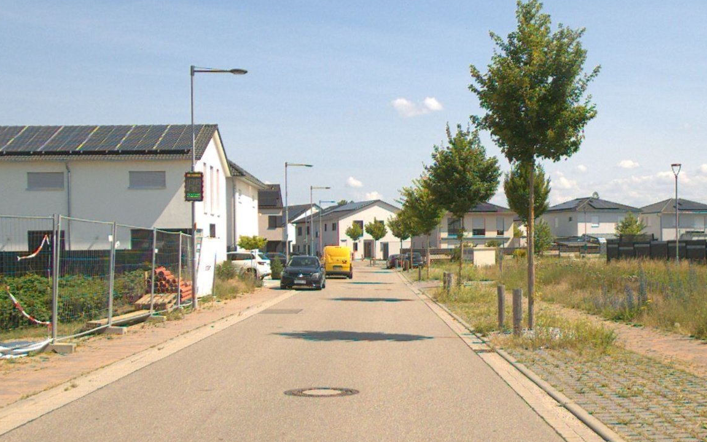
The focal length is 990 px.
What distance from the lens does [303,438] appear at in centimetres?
836

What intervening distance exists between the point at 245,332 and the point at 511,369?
25.4 ft

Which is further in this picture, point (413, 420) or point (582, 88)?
point (582, 88)

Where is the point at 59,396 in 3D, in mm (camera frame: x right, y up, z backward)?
(-3153, -1803, -10854)

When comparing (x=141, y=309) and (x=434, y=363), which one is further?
(x=141, y=309)

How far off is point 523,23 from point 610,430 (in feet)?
36.7

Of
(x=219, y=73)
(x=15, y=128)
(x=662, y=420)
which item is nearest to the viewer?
(x=662, y=420)

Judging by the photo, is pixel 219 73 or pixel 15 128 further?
pixel 15 128

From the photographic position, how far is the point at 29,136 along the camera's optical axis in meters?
48.2

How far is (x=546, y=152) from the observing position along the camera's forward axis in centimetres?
1814

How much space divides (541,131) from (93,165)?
31.2 meters

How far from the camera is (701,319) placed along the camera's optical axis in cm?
1672

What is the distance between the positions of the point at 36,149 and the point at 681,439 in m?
42.3

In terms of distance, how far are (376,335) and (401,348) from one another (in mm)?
2573

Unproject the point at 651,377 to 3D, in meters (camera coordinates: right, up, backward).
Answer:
(3.58, -1.78, -11.67)

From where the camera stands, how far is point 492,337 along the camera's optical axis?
17249 millimetres

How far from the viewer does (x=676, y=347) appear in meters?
14.9

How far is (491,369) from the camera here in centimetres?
1338

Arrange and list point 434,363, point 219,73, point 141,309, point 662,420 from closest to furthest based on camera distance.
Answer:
point 662,420 < point 434,363 < point 141,309 < point 219,73

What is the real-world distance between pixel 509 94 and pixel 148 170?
29846 mm

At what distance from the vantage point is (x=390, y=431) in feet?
28.1

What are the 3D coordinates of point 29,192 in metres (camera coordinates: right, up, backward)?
(-14.48, 1.22, -45.51)

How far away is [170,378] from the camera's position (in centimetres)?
1244
